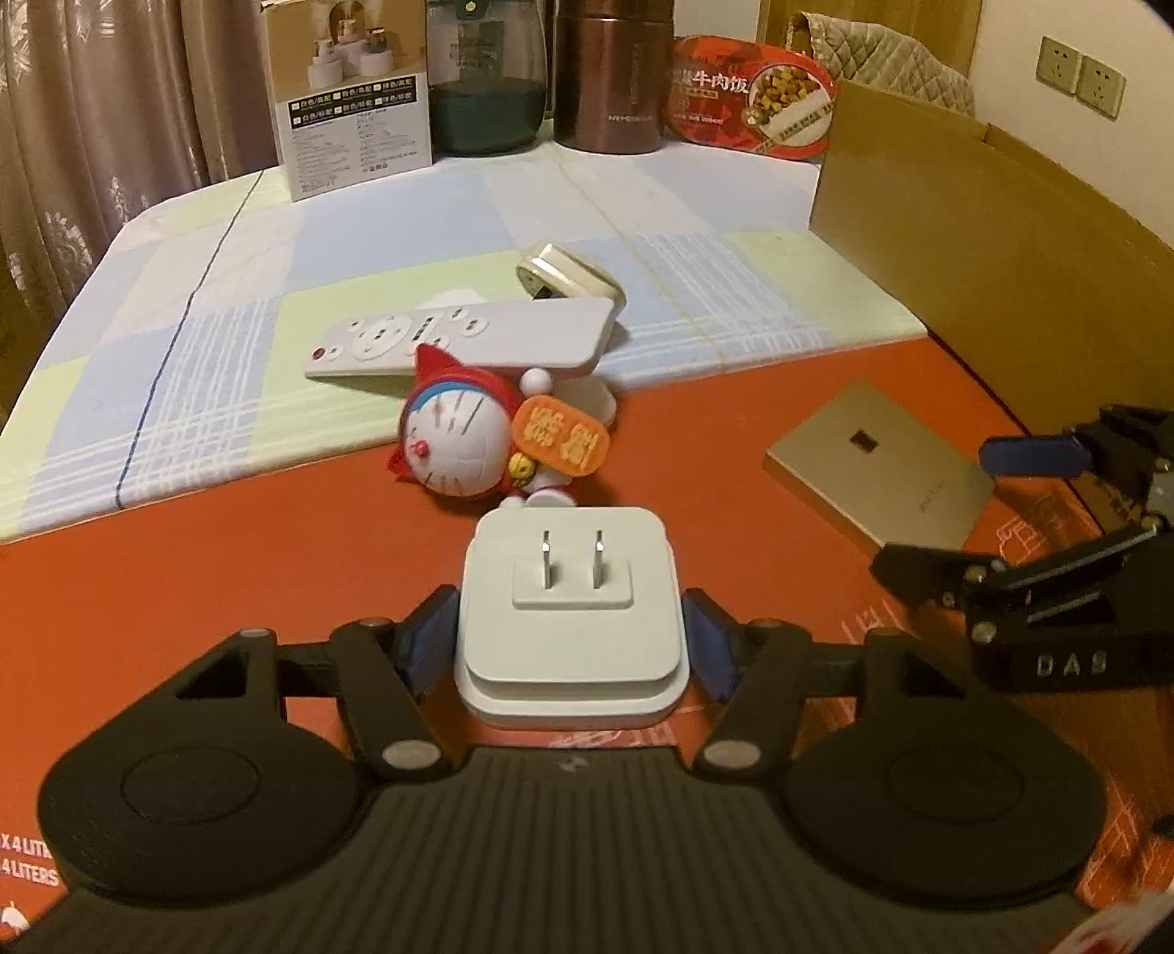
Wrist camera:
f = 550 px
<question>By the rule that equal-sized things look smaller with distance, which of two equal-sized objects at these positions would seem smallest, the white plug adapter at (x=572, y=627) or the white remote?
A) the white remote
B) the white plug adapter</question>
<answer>A) the white remote</answer>
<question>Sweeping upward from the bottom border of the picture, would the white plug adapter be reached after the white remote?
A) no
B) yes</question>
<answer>A) no</answer>
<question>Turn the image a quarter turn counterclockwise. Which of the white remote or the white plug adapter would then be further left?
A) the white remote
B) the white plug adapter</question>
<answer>A) the white remote</answer>
